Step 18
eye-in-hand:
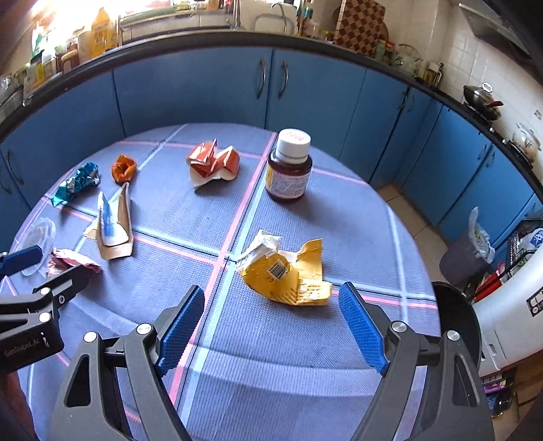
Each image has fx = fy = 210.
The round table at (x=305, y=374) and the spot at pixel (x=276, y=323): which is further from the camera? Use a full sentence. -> Of the round table at (x=305, y=374) and the spot at pixel (x=276, y=323), the more remote from the camera is the spot at pixel (x=276, y=323).
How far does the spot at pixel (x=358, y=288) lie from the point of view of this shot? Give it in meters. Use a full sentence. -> The range from the camera to the spot at pixel (x=358, y=288) is 0.164 metres.
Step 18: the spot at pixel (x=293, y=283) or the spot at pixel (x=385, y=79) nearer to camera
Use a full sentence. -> Of the spot at pixel (x=293, y=283) and the spot at pixel (x=385, y=79), nearest the camera position is the spot at pixel (x=293, y=283).
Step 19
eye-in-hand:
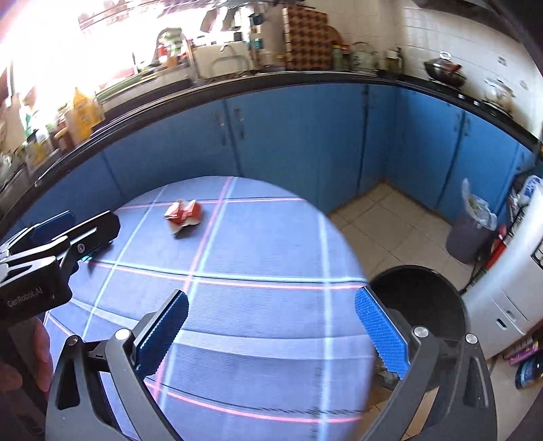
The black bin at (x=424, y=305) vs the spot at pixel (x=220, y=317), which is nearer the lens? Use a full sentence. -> Of the black bin at (x=424, y=305) and the spot at pixel (x=220, y=317), nearest the camera position is the spot at pixel (x=220, y=317).
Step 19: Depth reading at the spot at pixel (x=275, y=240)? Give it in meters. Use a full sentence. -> Seen from the camera, the spot at pixel (x=275, y=240) lies at a depth of 0.286 metres.
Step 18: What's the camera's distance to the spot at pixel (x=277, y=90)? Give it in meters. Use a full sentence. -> The scene depth at the spot at pixel (x=277, y=90) is 0.465 metres.
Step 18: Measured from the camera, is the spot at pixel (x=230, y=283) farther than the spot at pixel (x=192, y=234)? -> no
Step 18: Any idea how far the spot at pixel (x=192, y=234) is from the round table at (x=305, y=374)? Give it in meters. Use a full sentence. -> The direct distance between the spot at pixel (x=192, y=234) and the round table at (x=305, y=374) works out to 0.149 metres.
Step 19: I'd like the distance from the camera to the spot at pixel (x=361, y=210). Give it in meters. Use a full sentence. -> From the look of it, the spot at pixel (x=361, y=210) is 1.189 metres from the camera.
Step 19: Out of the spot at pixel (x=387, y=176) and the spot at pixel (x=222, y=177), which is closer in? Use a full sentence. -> Of the two, the spot at pixel (x=387, y=176) and the spot at pixel (x=222, y=177), the one nearest the camera is the spot at pixel (x=222, y=177).
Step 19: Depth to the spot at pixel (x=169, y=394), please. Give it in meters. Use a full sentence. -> From the lens, the spot at pixel (x=169, y=394) is about 0.148 metres away.
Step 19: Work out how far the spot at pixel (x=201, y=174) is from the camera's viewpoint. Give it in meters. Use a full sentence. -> The camera is separated from the spot at pixel (x=201, y=174) by 0.603 metres.
